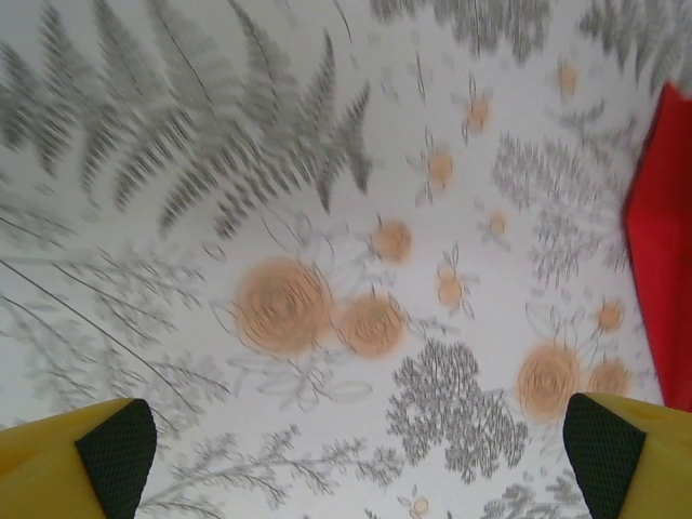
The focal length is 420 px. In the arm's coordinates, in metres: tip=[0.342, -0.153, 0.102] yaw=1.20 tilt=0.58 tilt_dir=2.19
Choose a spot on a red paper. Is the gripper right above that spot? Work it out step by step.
Red paper: at (660, 211)
Going straight down, the gripper lands at: (284, 347)
Gap right in the image ≈ 0.215 m
Gap up in the image ≈ 0.063 m
Image right, in the arm's axes = (cos(yaw), sin(yaw)) = (cos(1.20), sin(1.20)) = (0.362, 0.932)
Image up, in the arm's axes = (-sin(yaw), cos(yaw)) = (-0.932, 0.362)
Move = gap right * image right + gap up * image up = 0.215 * (0.362, 0.932) + 0.063 * (-0.932, 0.362) = (0.019, 0.223) m
Goal = tip + move = (0.342, -0.153) + (0.019, 0.223) = (0.361, 0.070) m
Length of the move = sqrt(0.019^2 + 0.223^2) = 0.224 m
Lined up (within 0.02 m)? 0.224 >= 0.02, so no
